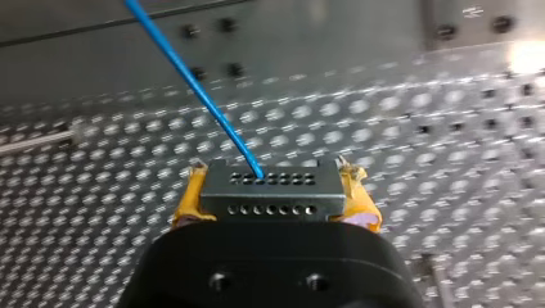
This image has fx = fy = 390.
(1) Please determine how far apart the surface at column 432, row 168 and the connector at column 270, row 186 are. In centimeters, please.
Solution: I'd say 20.4 cm.
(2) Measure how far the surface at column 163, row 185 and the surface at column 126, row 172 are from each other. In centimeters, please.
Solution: Around 3.5 cm, point to point.
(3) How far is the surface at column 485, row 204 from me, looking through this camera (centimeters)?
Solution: Roughly 28.0 cm.
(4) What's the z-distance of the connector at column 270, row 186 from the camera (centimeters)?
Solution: About 11.4 cm from the camera.
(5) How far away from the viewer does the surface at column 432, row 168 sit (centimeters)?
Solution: 28.2 cm, roughly.
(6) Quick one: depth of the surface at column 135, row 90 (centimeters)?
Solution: Maybe 30.6 cm.
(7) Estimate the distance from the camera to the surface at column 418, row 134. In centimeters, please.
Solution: 26.8 cm.
